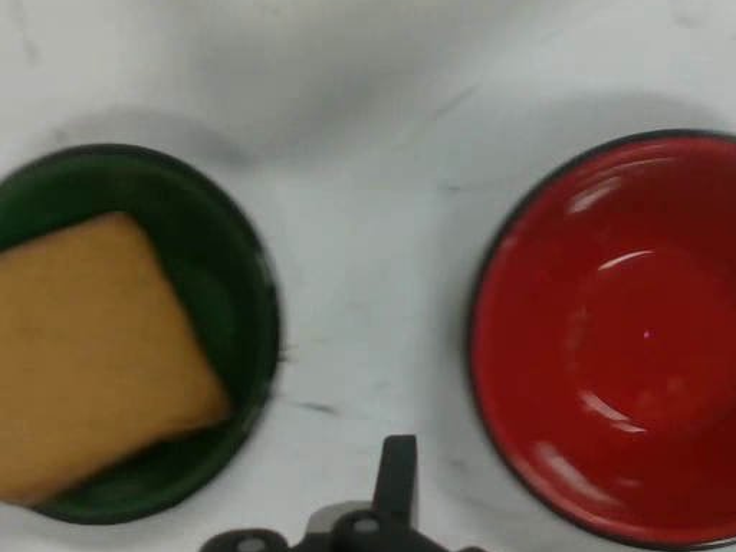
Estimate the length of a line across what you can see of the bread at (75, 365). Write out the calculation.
Real size ≈ 9.9 cm
Opposite edges: (21, 246), (119, 460)
Apparent size = √((119 - 21)² + (460 - 246)²) = 235 px
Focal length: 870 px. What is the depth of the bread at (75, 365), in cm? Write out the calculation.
Distance from the camera = focal length × real size / apparent size = 870 × 9.9 / 235 = 36.7 cm
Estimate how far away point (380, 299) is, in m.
0.402
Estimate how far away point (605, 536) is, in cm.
34.5
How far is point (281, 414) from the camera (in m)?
0.406
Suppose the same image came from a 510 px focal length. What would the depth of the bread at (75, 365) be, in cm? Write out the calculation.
Distance from the camera = focal length × real size / apparent size = 510 × 9.9 / 235 = 21.5 cm
